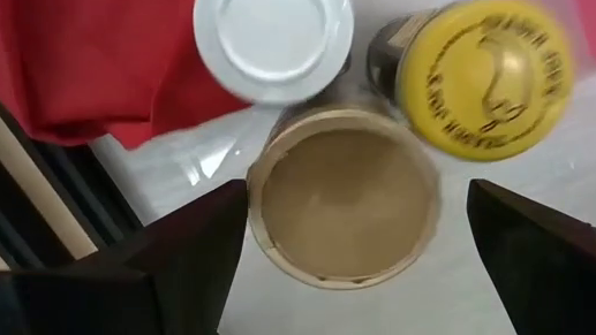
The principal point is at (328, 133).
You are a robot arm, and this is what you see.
Estimate the tan-lidded jar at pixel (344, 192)'s position minus the fingertip point, component-wise along the camera axes x forward, y left, z up, in m.
Answer: 0.003, 0.005, 0.001
The lid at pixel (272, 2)'s position minus the fingertip position, in camera axes x forward, y left, z up, units of m: what is it?
Answer: -0.006, 0.025, 0.055
